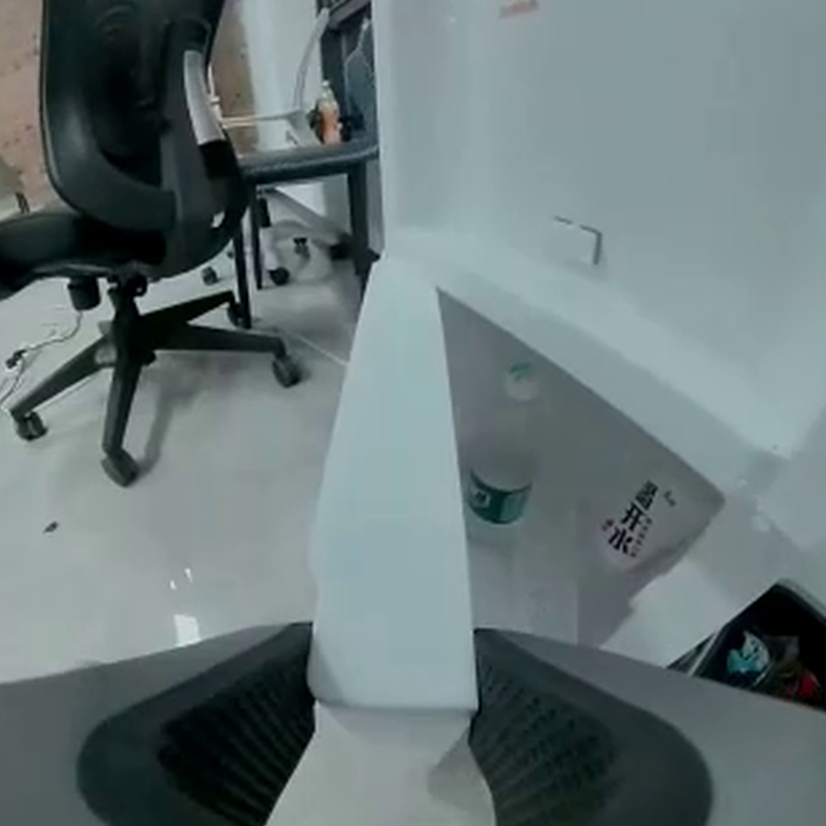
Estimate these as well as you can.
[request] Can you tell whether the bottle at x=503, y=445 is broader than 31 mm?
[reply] Yes
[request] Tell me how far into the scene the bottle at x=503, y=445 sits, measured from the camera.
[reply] 369 mm
